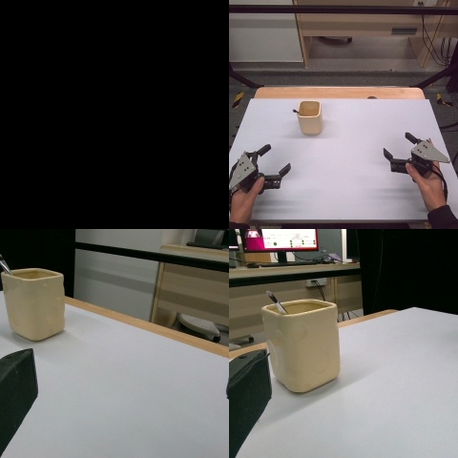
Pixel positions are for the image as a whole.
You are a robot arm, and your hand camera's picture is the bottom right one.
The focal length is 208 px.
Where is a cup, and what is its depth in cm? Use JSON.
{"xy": [303, 345], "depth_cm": 24.6}
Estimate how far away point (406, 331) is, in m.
0.494
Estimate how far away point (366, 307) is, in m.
1.525
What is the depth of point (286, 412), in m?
0.244
